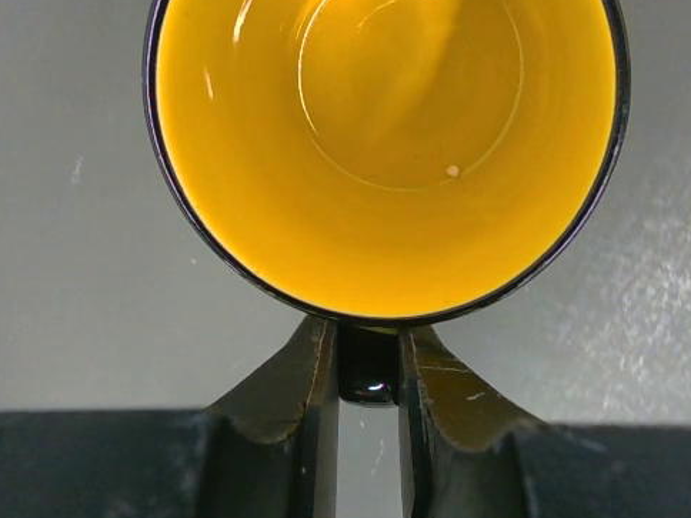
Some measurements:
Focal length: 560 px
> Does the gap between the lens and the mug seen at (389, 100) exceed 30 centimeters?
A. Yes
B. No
B
